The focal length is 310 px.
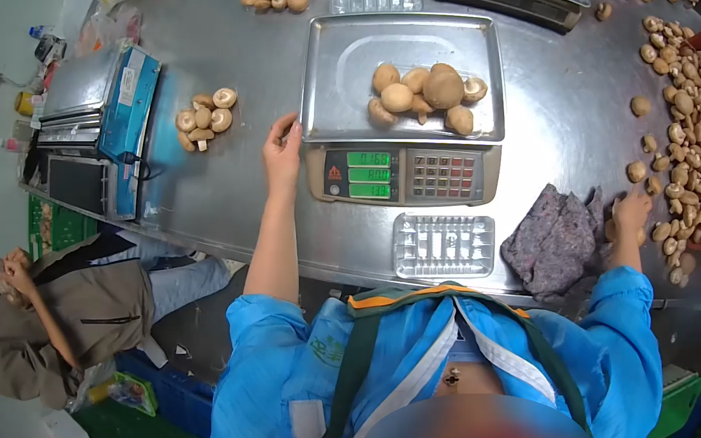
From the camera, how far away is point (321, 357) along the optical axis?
23.4cm

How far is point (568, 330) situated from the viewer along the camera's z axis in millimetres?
233

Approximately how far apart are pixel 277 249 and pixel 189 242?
336 mm

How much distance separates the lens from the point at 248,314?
375mm

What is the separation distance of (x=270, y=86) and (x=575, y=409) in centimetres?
74.4

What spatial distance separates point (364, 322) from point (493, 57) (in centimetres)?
45.2

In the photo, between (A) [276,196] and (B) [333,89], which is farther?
(B) [333,89]

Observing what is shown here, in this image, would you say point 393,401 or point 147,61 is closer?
point 393,401

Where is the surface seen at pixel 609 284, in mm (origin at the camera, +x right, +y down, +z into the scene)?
(396, 108, 348)

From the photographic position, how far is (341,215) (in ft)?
1.975

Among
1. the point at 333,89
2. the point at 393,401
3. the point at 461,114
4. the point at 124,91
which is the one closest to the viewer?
the point at 393,401

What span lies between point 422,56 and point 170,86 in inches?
28.00

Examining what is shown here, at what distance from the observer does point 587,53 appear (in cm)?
49.0

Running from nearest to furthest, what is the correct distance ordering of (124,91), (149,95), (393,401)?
1. (393,401)
2. (124,91)
3. (149,95)

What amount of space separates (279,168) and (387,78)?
0.213m

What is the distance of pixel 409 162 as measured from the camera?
511mm

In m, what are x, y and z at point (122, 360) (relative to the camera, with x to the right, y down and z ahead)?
(-1.679, 1.041, 1.634)

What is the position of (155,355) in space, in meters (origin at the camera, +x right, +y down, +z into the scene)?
(-1.403, 0.980, 1.746)

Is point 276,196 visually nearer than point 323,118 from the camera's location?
Yes

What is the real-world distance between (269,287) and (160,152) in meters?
0.555

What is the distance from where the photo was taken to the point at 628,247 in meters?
0.373

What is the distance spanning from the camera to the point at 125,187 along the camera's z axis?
0.646 m

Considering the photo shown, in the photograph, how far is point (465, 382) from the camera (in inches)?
8.70
